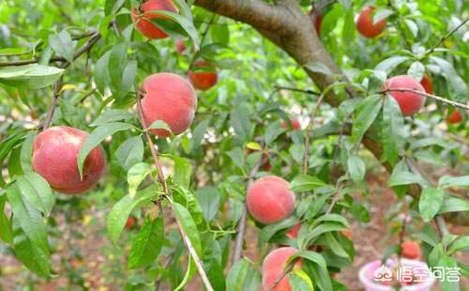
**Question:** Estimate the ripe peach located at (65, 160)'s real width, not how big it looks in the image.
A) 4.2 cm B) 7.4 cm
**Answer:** B) 7.4 cm

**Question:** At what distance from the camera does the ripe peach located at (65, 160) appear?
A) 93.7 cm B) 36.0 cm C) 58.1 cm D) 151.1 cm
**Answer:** A) 93.7 cm

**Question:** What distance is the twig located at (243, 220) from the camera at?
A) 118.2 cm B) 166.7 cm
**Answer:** A) 118.2 cm

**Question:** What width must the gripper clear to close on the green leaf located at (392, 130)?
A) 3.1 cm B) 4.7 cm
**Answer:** A) 3.1 cm

